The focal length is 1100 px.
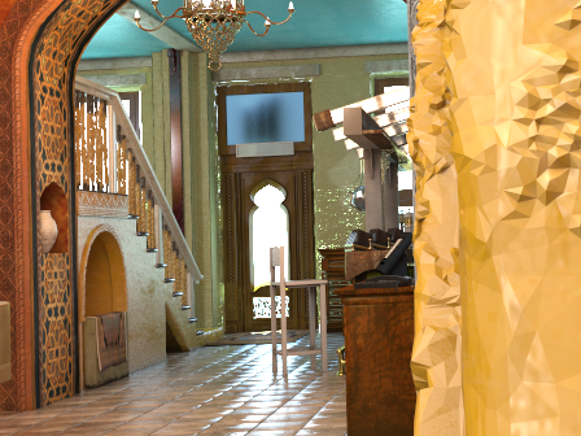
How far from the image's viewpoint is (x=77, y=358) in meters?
11.0

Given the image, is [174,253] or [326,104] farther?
[326,104]

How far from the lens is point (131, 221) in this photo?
1277 cm

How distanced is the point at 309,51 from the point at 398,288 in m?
11.6

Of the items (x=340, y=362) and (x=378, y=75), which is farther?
(x=378, y=75)

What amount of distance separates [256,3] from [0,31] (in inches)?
188

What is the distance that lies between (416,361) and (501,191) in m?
0.15

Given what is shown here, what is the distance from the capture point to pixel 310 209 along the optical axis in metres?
17.6

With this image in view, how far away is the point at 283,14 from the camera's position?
15.0 metres

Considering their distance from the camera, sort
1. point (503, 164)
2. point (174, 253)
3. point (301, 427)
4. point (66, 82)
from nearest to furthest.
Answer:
1. point (503, 164)
2. point (301, 427)
3. point (66, 82)
4. point (174, 253)

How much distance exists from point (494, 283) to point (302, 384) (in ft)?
33.5

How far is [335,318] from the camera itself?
1682 cm

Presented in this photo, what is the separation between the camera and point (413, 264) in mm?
13076

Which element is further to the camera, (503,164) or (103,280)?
(103,280)

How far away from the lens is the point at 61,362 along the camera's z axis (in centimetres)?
1065

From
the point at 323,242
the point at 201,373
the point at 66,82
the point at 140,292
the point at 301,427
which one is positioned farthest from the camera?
the point at 323,242

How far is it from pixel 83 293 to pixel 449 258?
35.5 ft

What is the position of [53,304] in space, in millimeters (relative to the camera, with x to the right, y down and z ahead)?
(-2100, 788, 10513)

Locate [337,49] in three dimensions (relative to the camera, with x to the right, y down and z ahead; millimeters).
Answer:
(735, -2630, 17365)

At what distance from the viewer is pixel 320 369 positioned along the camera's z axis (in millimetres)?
11807

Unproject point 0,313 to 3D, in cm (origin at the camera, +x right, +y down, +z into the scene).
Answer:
(-76, 26, 314)

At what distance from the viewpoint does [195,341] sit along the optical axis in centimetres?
1521

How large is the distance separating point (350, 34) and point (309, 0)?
7.78 ft
